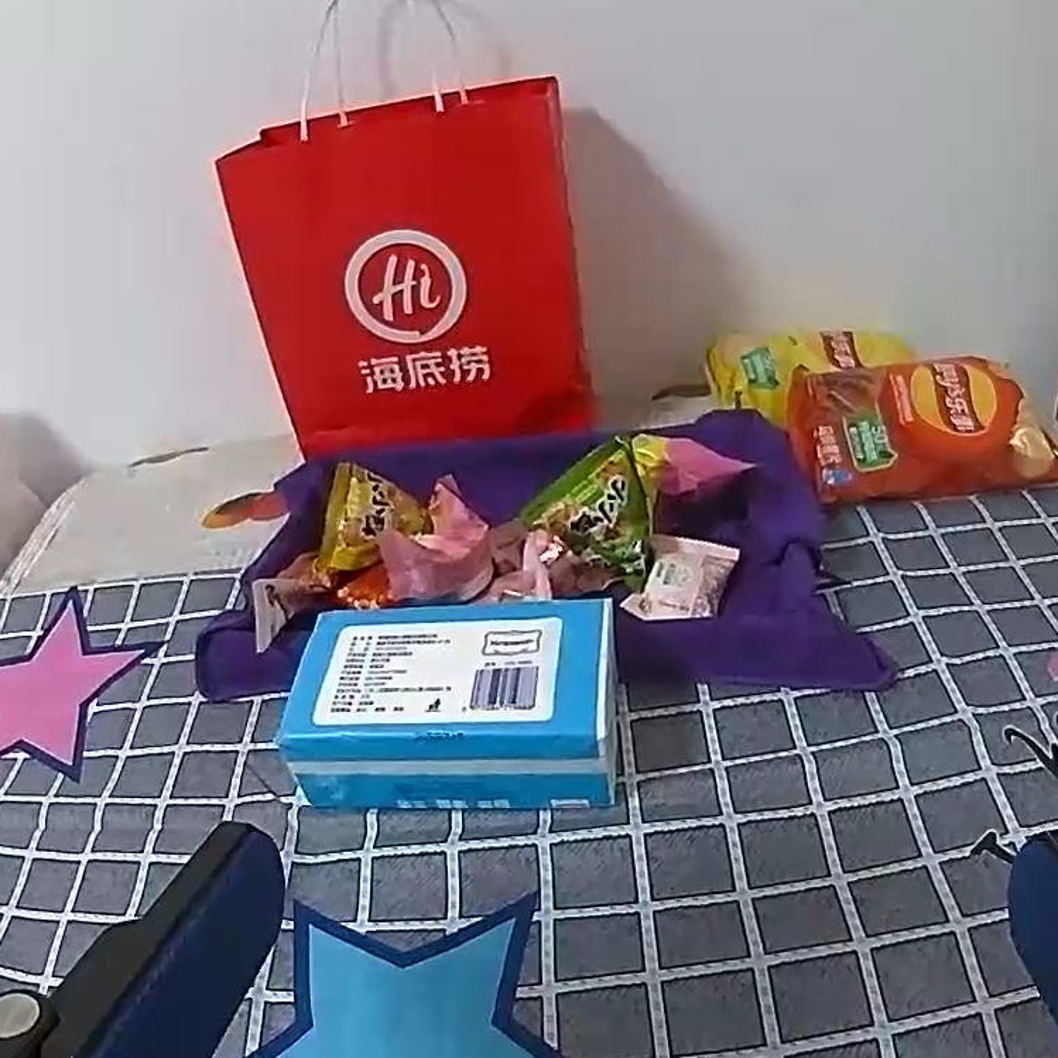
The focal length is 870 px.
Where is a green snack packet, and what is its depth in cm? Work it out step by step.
Location: (595, 507)
Opposite edges: (576, 556), (635, 462)
Span in the image = √((635 − 576)² + (556 − 462)²) = 111 px
Real span ≈ 6.3 cm
Distance = focal length × real span ÷ span in the image = 870 × 6.3 ÷ 111 = 49.4 cm
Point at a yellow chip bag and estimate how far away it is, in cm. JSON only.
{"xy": [752, 373], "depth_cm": 62.9}
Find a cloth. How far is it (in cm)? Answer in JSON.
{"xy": [774, 634], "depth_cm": 43.8}
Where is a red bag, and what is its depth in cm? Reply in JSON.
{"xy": [406, 239], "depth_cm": 52.0}
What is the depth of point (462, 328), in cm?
56.8
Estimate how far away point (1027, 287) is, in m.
0.712
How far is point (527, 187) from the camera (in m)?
0.510
